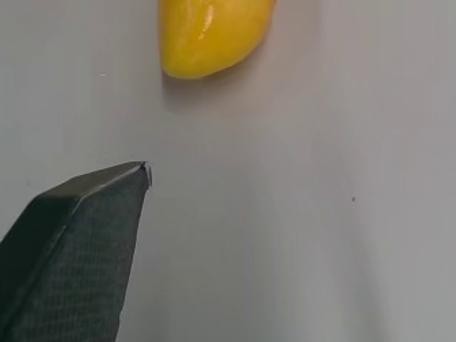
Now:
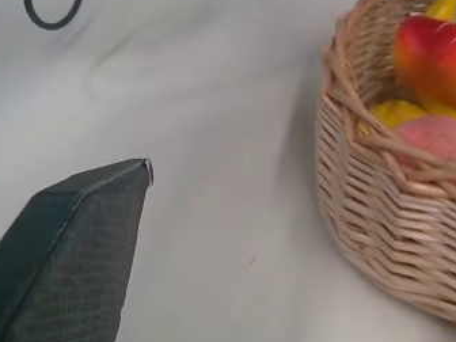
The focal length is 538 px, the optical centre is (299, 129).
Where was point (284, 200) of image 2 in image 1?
out of view
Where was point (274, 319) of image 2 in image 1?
out of view
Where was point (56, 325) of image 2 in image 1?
on the gripper
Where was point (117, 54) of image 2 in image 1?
out of view
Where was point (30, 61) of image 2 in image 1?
out of view
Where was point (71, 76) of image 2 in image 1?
out of view
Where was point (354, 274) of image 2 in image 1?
out of view
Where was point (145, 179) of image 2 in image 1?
on the gripper
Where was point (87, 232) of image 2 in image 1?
on the gripper
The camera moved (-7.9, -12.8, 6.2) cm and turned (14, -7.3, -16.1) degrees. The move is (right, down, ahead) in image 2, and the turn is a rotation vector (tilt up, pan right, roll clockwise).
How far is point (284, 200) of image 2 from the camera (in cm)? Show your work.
In image 1: out of view, so can't triangulate
Estimated depth ≈ 31.8 cm
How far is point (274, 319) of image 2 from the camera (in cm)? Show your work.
In image 1: out of view, so can't triangulate
Estimated depth ≈ 26.7 cm
